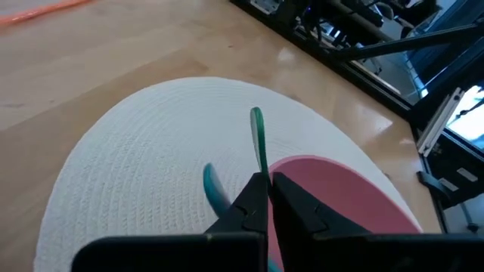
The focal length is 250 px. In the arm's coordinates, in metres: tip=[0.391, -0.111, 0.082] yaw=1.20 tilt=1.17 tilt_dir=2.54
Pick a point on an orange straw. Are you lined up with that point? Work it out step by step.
Orange straw: pixel (23, 16)
Going straight down, the gripper lands at: (194, 251)
Gap right in the image ≈ -0.208 m
Gap up in the image ≈ 0.202 m
Image right, in the arm's axes = (cos(yaw), sin(yaw)) = (cos(1.20), sin(1.20)) = (0.362, 0.932)
Image up, in the arm's axes = (-sin(yaw), cos(yaw)) = (-0.932, 0.362)
Move = gap right · image right + gap up · image up = -0.208 · (0.362, 0.932) + 0.202 · (-0.932, 0.362) = (-0.264, -0.121) m
Target = tip + move = (0.391, -0.111) + (-0.264, -0.121) = (0.127, -0.232) m
Distance to move = √((-0.264)² + (-0.121)²) = 0.290 m
Lined up (within 0.02 m)? 0.290 ≥ 0.02, so no
